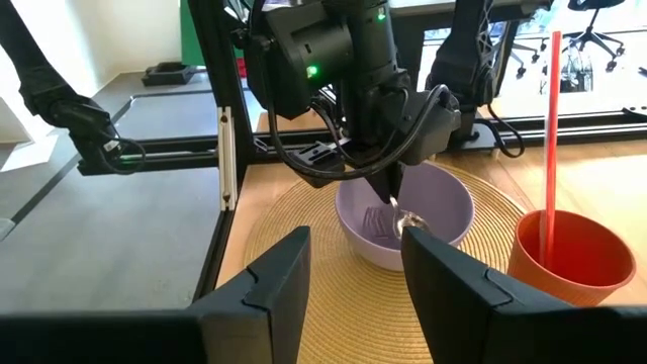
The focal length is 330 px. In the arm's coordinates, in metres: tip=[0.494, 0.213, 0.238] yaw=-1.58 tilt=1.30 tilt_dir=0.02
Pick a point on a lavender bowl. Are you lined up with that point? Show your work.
Lavender bowl: pixel (445, 203)
Where the gripper would land if lowered vertically: below the picture
Error right in the picture ≈ 0.105 m
Error up in the picture ≈ 0.219 m
Picture right, in the arm's axes = (cos(yaw), sin(yaw)) = (cos(-1.58), sin(-1.58)) = (-0.009, -1.000)
Picture up, in the arm's axes = (-sin(yaw), cos(yaw)) = (1.000, -0.009)
Move = error right × picture right + error up × picture up = 0.105 × (-0.009, -1.000) + 0.219 × (1.000, -0.009) = (0.218, -0.107) m
Target = tip + move = (0.494, 0.213) + (0.218, -0.107) = (0.712, 0.106) m
Length of the move = √(0.218² + (-0.107)²) = 0.243 m
Lined up (within 0.02 m)? 0.243 ≥ 0.02, so no
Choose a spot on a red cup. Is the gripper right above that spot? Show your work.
Red cup: pixel (566, 257)
Where the gripper would land if lowered vertically: below the picture
Error right in the picture ≈ 0.185 m
Error up in the picture ≈ 0.119 m
Picture right, in the arm's axes = (cos(yaw), sin(yaw)) = (cos(-1.58), sin(-1.58)) = (-0.009, -1.000)
Picture up, in the arm's axes = (-sin(yaw), cos(yaw)) = (1.000, -0.009)
Move = error right × picture right + error up × picture up = 0.185 × (-0.009, -1.000) + 0.119 × (1.000, -0.009) = (0.117, -0.186) m
Target = tip + move = (0.494, 0.213) + (0.117, -0.186) = (0.611, 0.027) m
Length of the move = √(0.117² + (-0.186)²) = 0.220 m
Lined up (within 0.02 m)? 0.220 ≥ 0.02, so no
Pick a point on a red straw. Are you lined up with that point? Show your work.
Red straw: pixel (551, 132)
Where the gripper would land if lowered vertically: below the picture
Error right in the picture ≈ 0.170 m
Error up in the picture ≈ 0.171 m
Picture right, in the arm's axes = (cos(yaw), sin(yaw)) = (cos(-1.58), sin(-1.58)) = (-0.009, -1.000)
Picture up, in the arm's axes = (-sin(yaw), cos(yaw)) = (1.000, -0.009)
Move = error right × picture right + error up × picture up = 0.170 × (-0.009, -1.000) + 0.171 × (1.000, -0.009) = (0.169, -0.172) m
Target = tip + move = (0.494, 0.213) + (0.169, -0.172) = (0.663, 0.041) m
Length of the move = √(0.169² + (-0.172)²) = 0.241 m
Lined up (within 0.02 m)? 0.241 ≥ 0.02, so no
